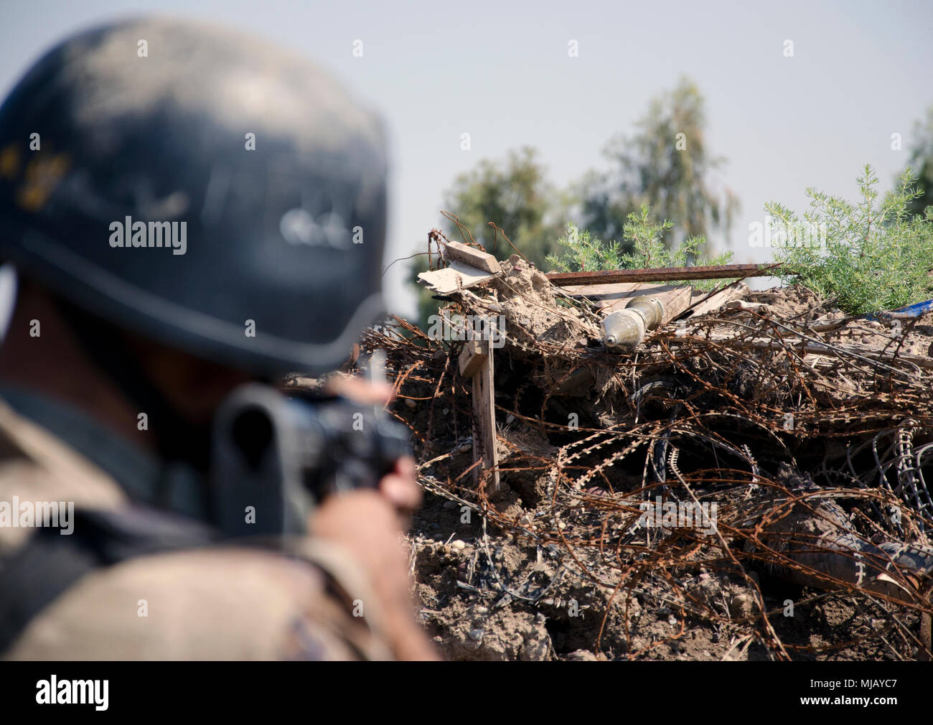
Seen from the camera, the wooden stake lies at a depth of 2.85 m.
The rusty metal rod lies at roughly 3.53 m from the camera.
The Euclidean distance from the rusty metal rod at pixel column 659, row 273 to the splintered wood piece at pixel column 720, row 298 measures 0.26 m.
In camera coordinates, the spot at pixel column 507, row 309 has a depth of 2.98 m.
